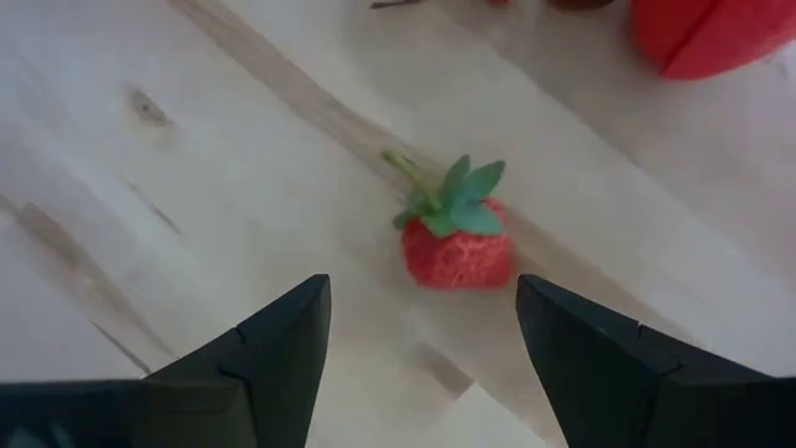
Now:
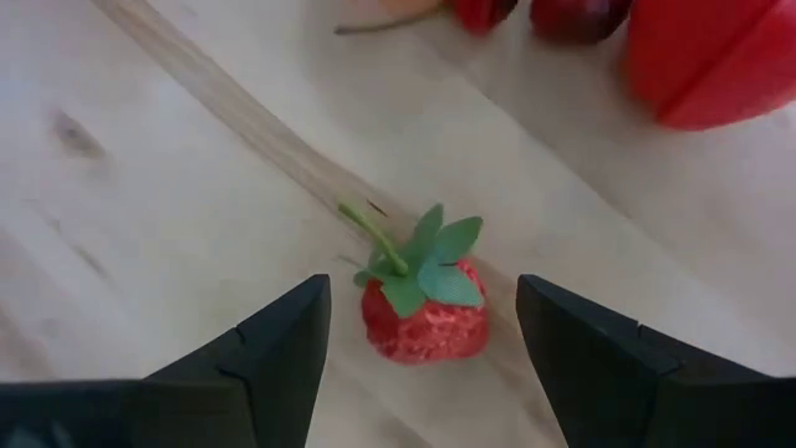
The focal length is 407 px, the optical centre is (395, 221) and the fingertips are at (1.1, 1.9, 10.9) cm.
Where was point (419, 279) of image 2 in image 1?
[451, 214]
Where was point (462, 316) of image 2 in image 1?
[489, 244]
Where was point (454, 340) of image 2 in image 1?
[483, 265]
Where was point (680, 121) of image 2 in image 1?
[681, 72]
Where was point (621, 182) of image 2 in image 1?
[627, 131]
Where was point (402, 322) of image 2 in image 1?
[438, 249]
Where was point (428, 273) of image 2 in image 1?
[458, 210]
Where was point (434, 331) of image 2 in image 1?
[465, 257]
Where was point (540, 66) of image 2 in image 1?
[555, 29]
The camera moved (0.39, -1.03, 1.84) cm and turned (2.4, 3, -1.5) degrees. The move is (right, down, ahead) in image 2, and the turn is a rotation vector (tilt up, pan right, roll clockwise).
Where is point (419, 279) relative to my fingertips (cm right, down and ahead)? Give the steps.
In image 1: (451, 214)
Lens distortion: small
With the camera's turn undone = (451, 214) rotated by (-2.4, -3, 1.5) degrees = (429, 232)
Disparity in y = 232 − 279 = -47 px
Pixels from centre = 232 − 221 = 11 px
Depth = (focal length × move down − pixels from centre × move ahead) ÷ disparity = (407 × (-1.03) − 11 × 1.84) ÷ (-47) = (-419.21 − 20.24) ÷ (-47) = -439.45 ÷ (-47) = 9.3 cm
Right of the camera = (x − centre x) × depth ÷ focal length = (419 − 395) × 9.3 ÷ 407 = 0.5 cm
Down from the camera = (y − centre y) × depth ÷ focal length = (279 − 221) × 9.3 ÷ 407 = 1.3 cm
From the fingertips = (right, down, depth) − fingertips = (0.5, 1.3, 9.3) − (1.1, 1.9, 10.9) = (-0.6, -0.6, -1.6) cm
Is that point where the fingertips would close? maybe
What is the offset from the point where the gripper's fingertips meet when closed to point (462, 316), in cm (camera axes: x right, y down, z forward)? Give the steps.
In image 1: (489, 244)
Lens distortion: small
With the camera's turn undone = (489, 244) rotated by (-2.4, -3, 1.5) degrees = (466, 263)
Disparity in y = 263 − 316 = -53 px
Pixels from centre = 263 − 221 = 42 px
Depth = (focal length × move down − pixels from centre × move ahead) ÷ disparity = (407 × (-1.03) − 42 × 1.84) ÷ (-53) = (-419.21 − 77.28) ÷ (-53) = -496.49 ÷ (-53) = 9.4 cm
Right of the camera = (x − centre x) × depth ÷ focal length = (462 − 395) × 9.4 ÷ 407 = 1.5 cm
Down from the camera = (y − centre y) × depth ÷ focal length = (316 − 221) × 9.4 ÷ 407 = 2.2 cm
From the fingertips = (right, down, depth) − fingertips = (1.5, 2.2, 9.4) − (1.1, 1.9, 10.9) = (0.4, 0.3, -1.5) cm
Is that point where the fingertips would close? yes
